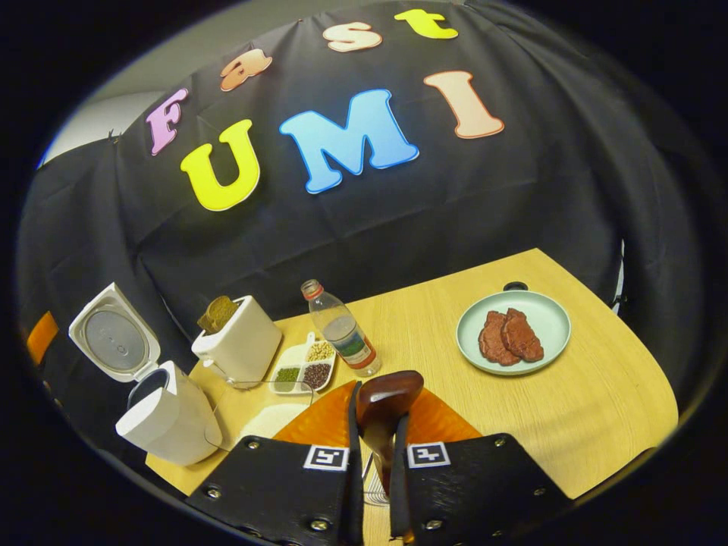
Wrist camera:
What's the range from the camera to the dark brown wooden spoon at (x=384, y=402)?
Estimated at 8.7cm.
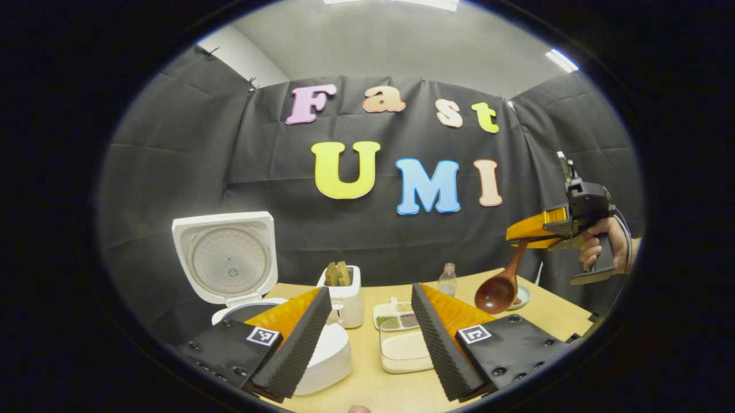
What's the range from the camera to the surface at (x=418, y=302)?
Estimated at 11.9cm.
